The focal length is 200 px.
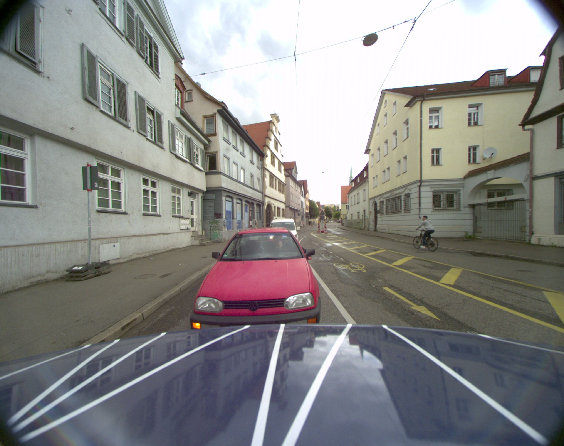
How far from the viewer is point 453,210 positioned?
50.9 feet

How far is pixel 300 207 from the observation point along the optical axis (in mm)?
47239

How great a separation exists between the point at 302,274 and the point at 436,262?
24.2ft

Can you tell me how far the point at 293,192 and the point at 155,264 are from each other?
34639mm

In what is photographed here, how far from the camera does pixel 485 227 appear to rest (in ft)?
49.2

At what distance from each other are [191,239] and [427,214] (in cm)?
1727

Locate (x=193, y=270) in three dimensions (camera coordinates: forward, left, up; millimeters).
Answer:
(6633, 3002, -1500)

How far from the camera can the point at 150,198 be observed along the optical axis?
8971 mm

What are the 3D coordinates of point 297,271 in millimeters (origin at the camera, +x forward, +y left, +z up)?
(3036, -220, -703)

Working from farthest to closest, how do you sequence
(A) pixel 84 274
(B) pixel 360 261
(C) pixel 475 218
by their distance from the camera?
(C) pixel 475 218 → (B) pixel 360 261 → (A) pixel 84 274

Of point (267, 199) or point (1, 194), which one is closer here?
point (1, 194)

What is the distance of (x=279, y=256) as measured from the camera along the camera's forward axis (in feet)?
13.4

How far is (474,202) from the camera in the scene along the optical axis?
14.3 meters

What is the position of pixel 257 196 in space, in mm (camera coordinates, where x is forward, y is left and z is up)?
(22160, 2815, 3261)

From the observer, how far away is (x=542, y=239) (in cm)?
1005

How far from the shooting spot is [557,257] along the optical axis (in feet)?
25.9

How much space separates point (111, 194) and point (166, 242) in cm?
334

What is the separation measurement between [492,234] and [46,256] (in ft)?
77.9

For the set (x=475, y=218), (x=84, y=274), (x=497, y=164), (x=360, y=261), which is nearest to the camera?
(x=84, y=274)

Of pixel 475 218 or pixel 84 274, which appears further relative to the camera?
pixel 475 218

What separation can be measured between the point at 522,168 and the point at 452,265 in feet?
31.1

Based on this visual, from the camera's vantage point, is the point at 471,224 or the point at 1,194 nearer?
the point at 1,194

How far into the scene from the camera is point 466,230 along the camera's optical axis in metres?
15.0
